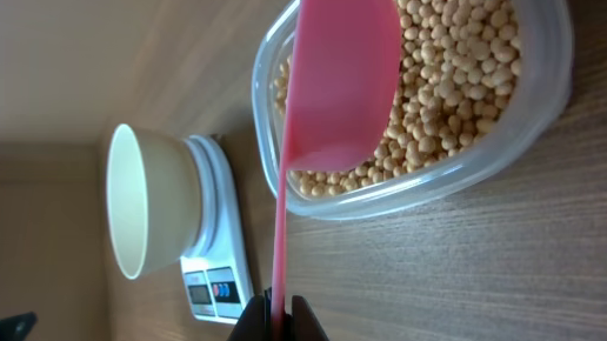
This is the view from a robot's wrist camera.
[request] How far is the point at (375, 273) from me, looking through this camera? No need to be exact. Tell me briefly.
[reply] The camera is separated from the point at (375, 273) by 26 centimeters.
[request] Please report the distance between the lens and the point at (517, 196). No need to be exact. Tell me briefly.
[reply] The distance between the lens and the point at (517, 196) is 19 centimeters.
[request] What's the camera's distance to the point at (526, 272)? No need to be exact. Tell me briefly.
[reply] The camera is separated from the point at (526, 272) by 19 centimeters.
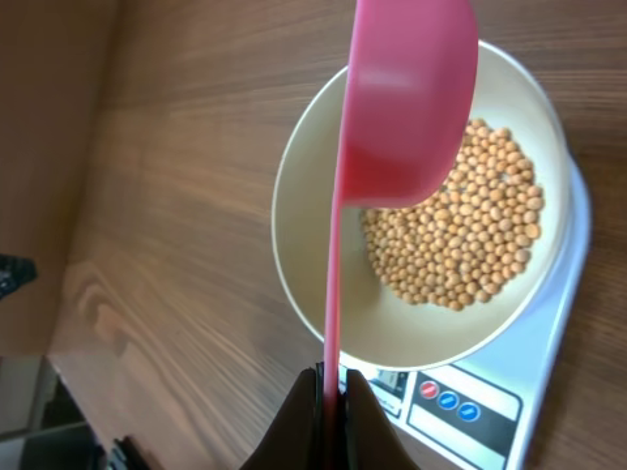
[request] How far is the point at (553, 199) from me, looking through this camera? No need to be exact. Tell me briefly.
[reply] The camera is separated from the point at (553, 199) by 21 centimeters.
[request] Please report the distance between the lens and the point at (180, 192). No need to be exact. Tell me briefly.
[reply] The distance between the lens and the point at (180, 192) is 56 centimeters.
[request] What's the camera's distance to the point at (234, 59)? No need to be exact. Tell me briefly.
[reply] The camera is separated from the point at (234, 59) by 51 centimeters.
